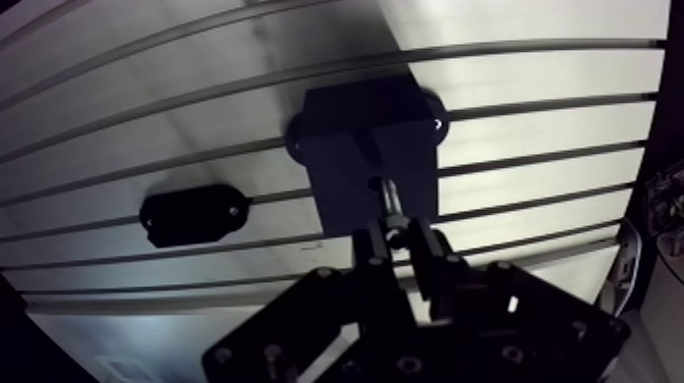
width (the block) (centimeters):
4.5
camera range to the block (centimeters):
31.1
